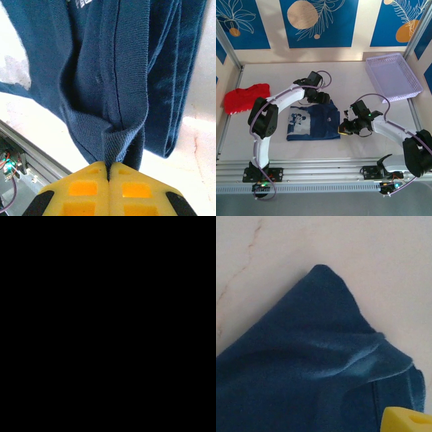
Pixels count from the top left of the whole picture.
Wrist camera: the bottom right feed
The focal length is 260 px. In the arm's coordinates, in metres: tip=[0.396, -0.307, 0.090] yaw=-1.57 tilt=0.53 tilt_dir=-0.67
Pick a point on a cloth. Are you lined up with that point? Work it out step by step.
Cloth: at (304, 390)
Spot straight below the gripper: (261, 383)
Error right in the image ≈ 0.027 m
Error up in the image ≈ -0.008 m
Image right, in the arm's axes = (cos(yaw), sin(yaw)) = (cos(-1.57), sin(-1.57)) = (0.001, -1.000)
Image up, in the arm's axes = (-sin(yaw), cos(yaw)) = (1.000, 0.001)
Move = error right * image right + error up * image up = 0.027 * (0.001, -1.000) + (-0.008) * (1.000, 0.001) = (-0.008, -0.027) m
Goal = tip + move = (0.396, -0.307) + (-0.008, -0.027) = (0.388, -0.334) m
Distance to move = sqrt((-0.008)^2 + (-0.027)^2) = 0.028 m
Lined up (within 0.02 m)? 0.028 >= 0.02, so no
